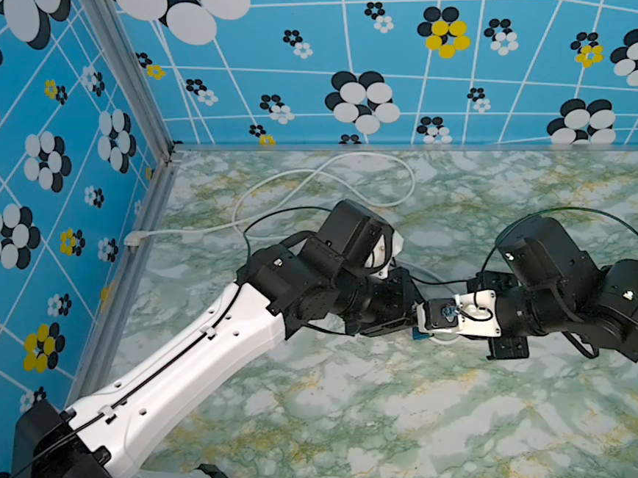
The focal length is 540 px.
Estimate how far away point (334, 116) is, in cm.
121.6
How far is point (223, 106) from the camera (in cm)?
118.2
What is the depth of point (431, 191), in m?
1.15
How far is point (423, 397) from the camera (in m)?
0.88
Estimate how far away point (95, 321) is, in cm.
100.9
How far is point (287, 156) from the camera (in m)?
1.23
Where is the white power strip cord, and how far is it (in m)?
(132, 239), 1.085 m
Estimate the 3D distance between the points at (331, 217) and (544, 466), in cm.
53.6
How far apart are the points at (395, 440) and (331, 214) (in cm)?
44.2
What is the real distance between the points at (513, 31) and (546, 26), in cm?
6.2
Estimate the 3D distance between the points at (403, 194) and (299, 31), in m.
0.39
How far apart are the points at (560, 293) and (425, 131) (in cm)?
76.8
